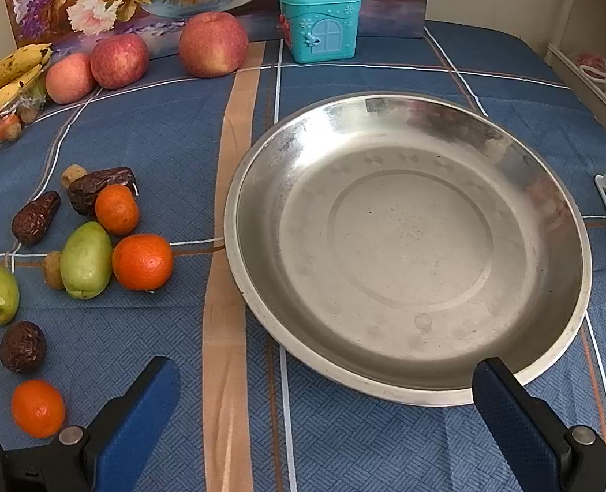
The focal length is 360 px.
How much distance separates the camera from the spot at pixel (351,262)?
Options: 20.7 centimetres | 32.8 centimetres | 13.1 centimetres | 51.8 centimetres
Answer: 20.7 centimetres
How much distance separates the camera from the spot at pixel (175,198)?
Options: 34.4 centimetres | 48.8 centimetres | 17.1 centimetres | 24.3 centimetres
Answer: 24.3 centimetres
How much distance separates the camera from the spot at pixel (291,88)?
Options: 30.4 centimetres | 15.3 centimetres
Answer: 30.4 centimetres
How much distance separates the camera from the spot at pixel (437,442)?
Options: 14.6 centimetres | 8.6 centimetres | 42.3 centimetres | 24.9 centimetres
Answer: 14.6 centimetres
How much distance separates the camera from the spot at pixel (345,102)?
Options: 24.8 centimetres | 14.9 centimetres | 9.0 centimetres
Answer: 24.8 centimetres
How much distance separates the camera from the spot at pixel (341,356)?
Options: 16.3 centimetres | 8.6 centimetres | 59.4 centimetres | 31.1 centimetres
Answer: 16.3 centimetres
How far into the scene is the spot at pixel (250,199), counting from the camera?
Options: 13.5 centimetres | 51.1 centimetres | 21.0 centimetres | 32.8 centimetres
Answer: 21.0 centimetres
